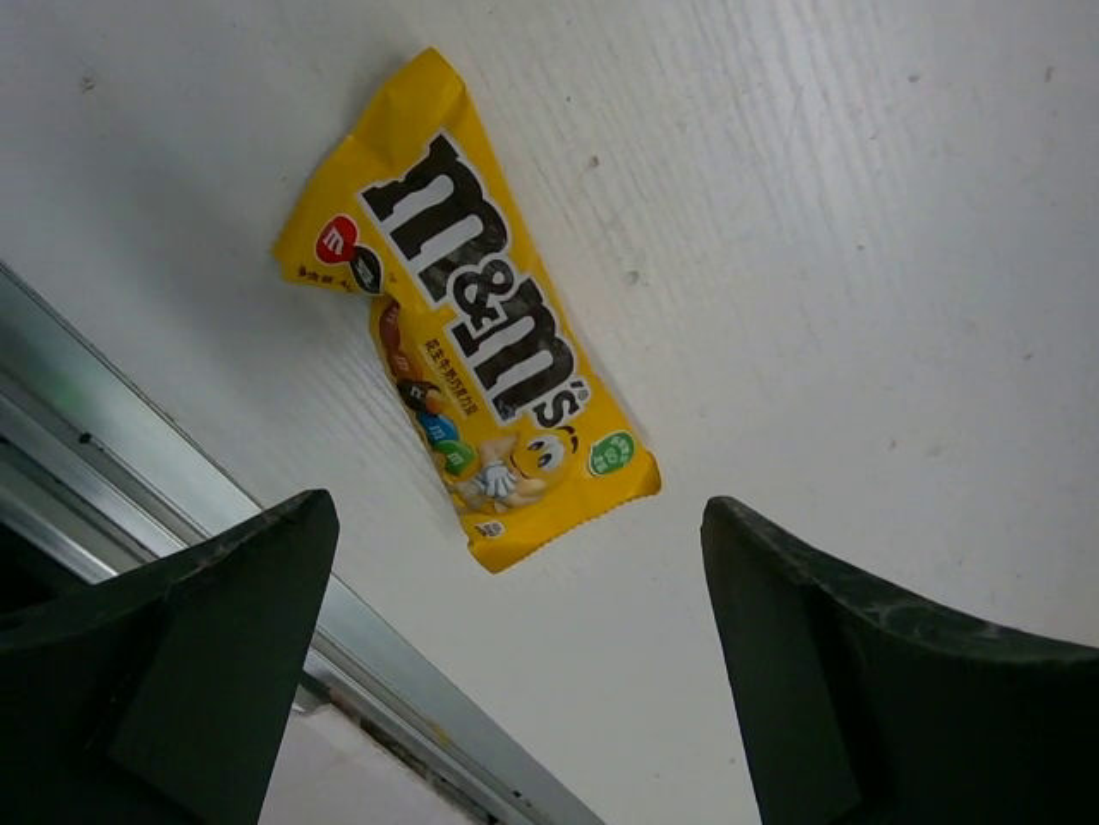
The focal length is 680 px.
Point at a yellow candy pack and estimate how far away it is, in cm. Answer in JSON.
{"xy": [406, 219], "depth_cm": 15.5}
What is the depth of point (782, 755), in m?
0.100
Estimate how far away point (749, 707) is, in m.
0.116
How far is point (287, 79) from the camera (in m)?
0.156
